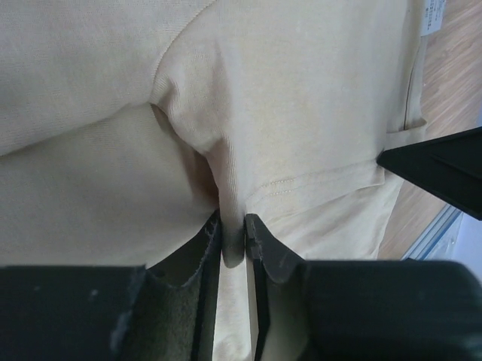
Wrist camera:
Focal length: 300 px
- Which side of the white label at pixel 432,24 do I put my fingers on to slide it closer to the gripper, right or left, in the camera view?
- Right
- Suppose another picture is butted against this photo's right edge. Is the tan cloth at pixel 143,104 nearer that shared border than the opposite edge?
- No
